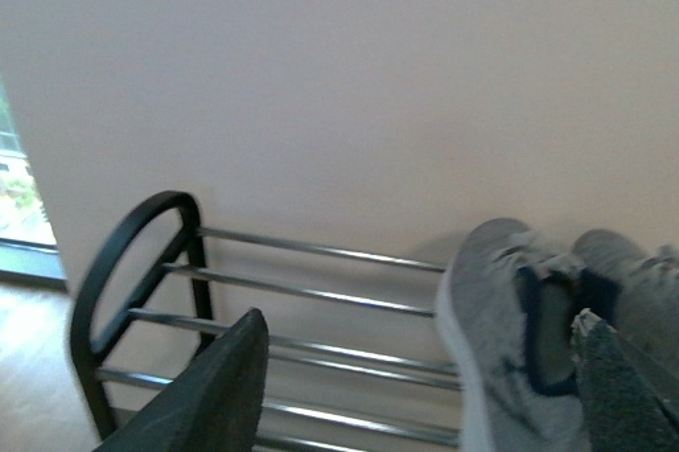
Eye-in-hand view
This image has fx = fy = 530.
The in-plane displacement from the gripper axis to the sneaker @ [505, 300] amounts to 0.08 meters to the right and 0.14 meters down.
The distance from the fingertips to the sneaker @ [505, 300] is 0.24 meters.
